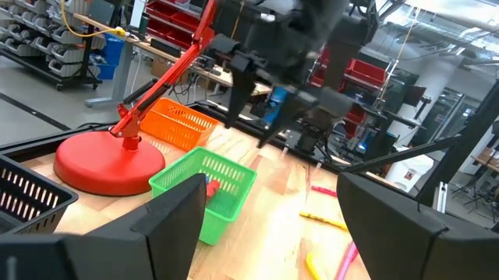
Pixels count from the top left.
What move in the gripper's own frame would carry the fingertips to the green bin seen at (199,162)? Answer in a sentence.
Measured from the fingertips in the tool frame, the green bin seen at (199,162) lies 0.101 m left, 0.126 m down and 0.303 m forward.
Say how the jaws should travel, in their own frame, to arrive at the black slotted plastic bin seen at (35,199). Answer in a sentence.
The gripper should go 0.226 m left, 0.083 m down and 0.117 m forward.
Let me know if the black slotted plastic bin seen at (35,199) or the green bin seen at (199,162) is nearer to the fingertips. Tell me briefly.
Looks like the black slotted plastic bin.
